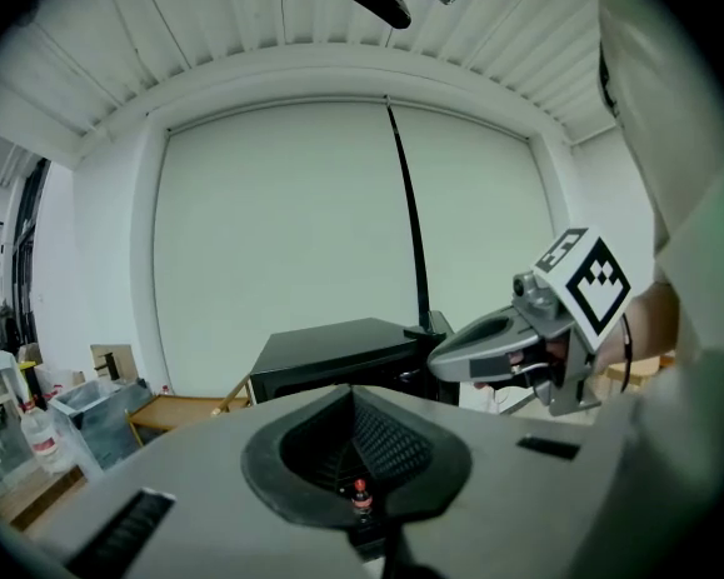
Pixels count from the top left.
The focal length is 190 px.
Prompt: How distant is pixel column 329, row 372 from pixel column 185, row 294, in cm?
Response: 119.1 cm

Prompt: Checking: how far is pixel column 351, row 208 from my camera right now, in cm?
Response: 113.3 cm

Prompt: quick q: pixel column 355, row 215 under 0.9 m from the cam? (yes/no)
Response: no

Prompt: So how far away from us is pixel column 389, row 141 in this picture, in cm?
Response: 118.3 cm

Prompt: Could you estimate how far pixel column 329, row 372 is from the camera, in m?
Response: 0.335 m

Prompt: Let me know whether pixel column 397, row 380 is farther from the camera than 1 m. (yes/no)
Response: no

